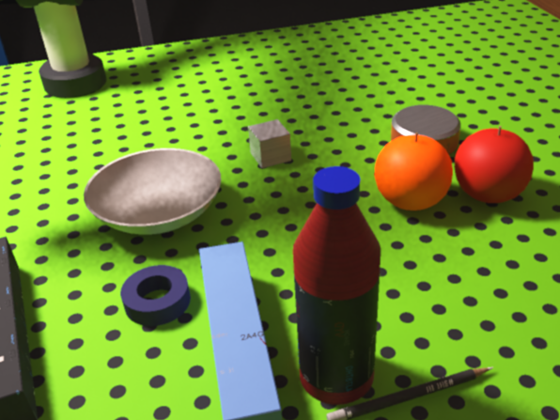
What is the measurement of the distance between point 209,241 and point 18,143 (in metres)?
0.34

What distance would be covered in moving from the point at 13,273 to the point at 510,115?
63.7 cm

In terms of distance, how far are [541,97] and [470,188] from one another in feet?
0.99

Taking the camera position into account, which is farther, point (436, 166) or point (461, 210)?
point (461, 210)

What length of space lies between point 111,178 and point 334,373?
0.38 m

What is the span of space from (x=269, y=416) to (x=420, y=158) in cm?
31.6

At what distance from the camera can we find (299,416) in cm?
49.2

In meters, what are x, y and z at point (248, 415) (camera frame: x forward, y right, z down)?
(0.445, -0.022, 0.143)

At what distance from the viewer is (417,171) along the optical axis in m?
0.64

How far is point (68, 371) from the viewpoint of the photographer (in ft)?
1.78

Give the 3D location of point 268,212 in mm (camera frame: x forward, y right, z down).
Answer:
(702, -13, 3)

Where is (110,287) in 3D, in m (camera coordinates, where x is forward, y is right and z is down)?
(0.622, -0.163, 0.074)

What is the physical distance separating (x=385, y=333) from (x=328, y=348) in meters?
0.11

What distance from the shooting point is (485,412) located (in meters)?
0.48

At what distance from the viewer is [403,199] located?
658mm

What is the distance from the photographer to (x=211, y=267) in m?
0.57

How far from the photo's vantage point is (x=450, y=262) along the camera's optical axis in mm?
621

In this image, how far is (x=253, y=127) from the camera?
77.6 cm

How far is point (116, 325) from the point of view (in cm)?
58.1
